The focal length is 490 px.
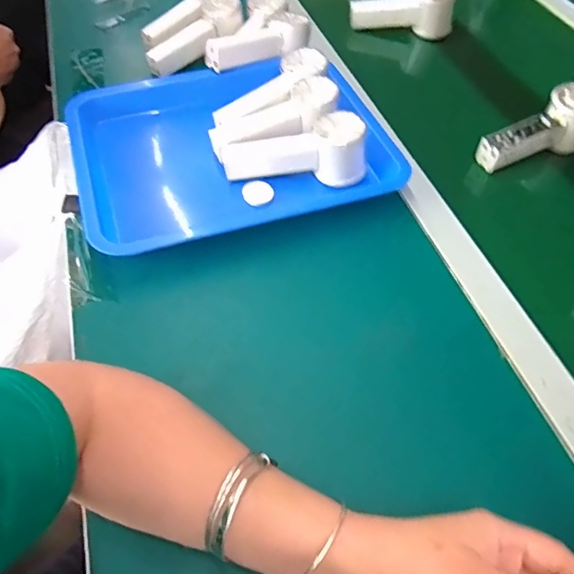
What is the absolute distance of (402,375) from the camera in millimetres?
457

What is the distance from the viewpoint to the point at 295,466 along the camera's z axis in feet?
1.448

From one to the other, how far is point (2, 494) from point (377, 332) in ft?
1.090

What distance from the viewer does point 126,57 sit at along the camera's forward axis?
0.704 meters

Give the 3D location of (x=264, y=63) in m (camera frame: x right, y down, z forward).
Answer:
(-0.029, -0.277, 0.597)

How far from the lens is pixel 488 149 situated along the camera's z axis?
1.824 ft

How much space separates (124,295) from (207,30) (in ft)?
1.311

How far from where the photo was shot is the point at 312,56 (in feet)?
1.898

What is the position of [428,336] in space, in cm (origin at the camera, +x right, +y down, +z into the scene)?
(13.0, 4.5, 45.6)

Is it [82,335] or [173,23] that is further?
[173,23]

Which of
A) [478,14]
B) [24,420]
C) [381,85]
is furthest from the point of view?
[478,14]

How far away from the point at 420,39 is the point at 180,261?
0.568 m

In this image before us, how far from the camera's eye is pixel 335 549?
27.9 centimetres

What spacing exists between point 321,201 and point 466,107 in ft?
1.526

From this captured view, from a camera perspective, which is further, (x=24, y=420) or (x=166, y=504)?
(x=166, y=504)

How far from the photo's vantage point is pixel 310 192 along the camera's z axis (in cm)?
51.6

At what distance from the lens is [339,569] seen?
27.6 centimetres

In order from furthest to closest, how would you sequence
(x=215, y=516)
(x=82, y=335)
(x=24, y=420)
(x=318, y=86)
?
(x=318, y=86) > (x=82, y=335) > (x=215, y=516) > (x=24, y=420)

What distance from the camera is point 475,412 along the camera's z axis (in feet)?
1.423

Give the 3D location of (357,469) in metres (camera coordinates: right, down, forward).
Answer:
(0.062, 0.162, 0.441)

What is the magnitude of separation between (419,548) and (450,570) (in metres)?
0.018

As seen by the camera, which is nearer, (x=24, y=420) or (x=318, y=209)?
(x=24, y=420)

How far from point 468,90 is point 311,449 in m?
0.657
